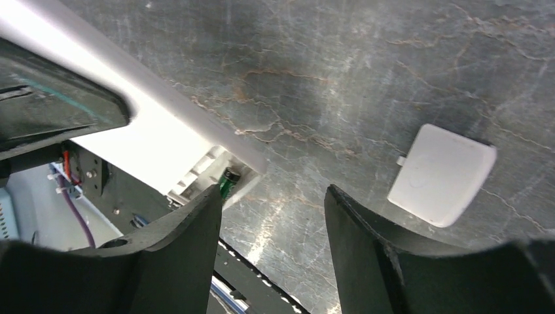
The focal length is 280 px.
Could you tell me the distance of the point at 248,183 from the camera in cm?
15.2

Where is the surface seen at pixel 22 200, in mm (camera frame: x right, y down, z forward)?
(-506, 85, 559)

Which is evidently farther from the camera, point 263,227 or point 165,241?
point 263,227

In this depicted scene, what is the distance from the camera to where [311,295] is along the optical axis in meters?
0.225

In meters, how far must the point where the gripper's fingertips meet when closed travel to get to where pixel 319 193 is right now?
0.052

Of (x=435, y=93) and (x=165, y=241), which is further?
(x=435, y=93)

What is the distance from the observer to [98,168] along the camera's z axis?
33.0cm

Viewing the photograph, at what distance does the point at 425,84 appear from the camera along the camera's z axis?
0.454 ft

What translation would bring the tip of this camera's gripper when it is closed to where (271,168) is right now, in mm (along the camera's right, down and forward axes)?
(-1, -9, 56)

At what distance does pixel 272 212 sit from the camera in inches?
8.63

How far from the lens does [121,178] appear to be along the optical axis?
0.324 metres

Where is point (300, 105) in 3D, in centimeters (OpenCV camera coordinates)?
(1.5, -3.3, 17.8)

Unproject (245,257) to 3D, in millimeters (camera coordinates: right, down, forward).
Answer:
(-28, 89, 254)

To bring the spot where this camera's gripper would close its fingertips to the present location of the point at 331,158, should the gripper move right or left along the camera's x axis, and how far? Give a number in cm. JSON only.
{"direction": "right", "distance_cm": 3.6}

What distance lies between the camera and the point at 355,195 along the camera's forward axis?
0.178 m

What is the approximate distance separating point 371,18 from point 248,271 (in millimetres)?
222

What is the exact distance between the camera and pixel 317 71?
16.5cm

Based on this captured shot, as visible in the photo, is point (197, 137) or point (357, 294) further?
point (197, 137)

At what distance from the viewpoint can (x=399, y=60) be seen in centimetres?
14.1

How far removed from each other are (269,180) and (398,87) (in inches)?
4.26

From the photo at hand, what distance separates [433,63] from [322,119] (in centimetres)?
6.4

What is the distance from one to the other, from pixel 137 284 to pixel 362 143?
135 mm

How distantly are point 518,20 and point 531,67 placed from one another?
0.020 m

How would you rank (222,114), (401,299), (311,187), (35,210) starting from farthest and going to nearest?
(35,210) > (222,114) > (311,187) > (401,299)

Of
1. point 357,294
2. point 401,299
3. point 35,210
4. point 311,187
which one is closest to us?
point 401,299

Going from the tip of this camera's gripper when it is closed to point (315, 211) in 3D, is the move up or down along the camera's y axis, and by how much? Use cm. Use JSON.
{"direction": "down", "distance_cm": 2.1}

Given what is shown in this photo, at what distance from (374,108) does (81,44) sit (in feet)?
0.454
